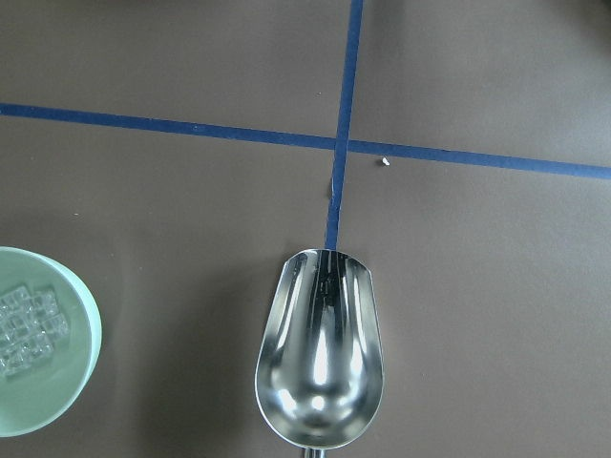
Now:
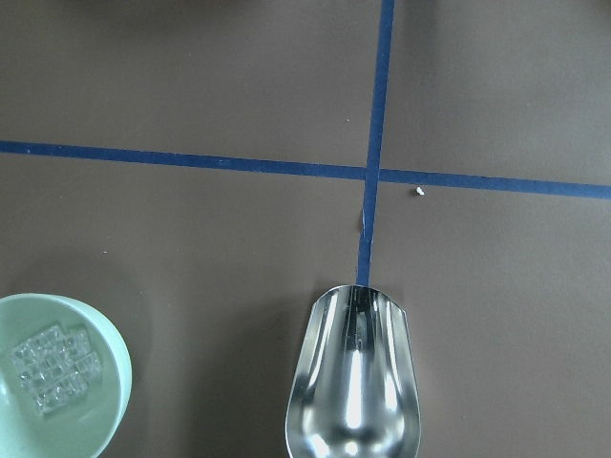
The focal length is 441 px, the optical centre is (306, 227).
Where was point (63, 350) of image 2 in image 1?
[30, 310]
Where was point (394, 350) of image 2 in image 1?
[360, 310]
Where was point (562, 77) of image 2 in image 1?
[514, 62]
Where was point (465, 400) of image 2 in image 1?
[424, 358]
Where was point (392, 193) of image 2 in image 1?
[360, 162]
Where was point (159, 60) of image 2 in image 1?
[138, 27]
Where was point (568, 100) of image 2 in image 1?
[519, 83]
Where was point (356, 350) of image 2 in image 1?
[324, 311]
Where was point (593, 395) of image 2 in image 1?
[539, 353]
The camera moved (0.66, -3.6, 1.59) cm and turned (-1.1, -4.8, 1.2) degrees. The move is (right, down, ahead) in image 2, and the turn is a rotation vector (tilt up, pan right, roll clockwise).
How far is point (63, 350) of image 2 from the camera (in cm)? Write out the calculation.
Same point in image 1: (30, 310)
Lens distortion: small
With the camera's turn undone = (30, 310) rotated by (1.1, 4.8, -1.2) degrees = (81, 303)
Shift in y = 303 − 350 = -47 px
Pixels from centre = 303 − 227 = 76 px
Depth = (focal length × move down − pixels from centre × move ahead) / shift = (441 × (-3.6) − 76 × 1.59) / (-47) = (-1587.6 − 120.84) / (-47) = -1708.44 / (-47) = 36.3 cm
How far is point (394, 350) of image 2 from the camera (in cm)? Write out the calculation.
Same point in image 1: (360, 310)
Lens distortion: small
With the camera's turn undone = (360, 310) rotated by (1.1, 4.8, -1.2) degrees = (399, 301)
Shift in y = 301 − 350 = -49 px
Pixels from centre = 301 − 227 = 74 px
Depth = (focal length × move down − pixels from centre × move ahead) / shift = (441 × (-3.6) − 74 × 1.59) / (-49) = (-1587.6 − 117.66) / (-49) = -1705.26 / (-49) = 34.8 cm
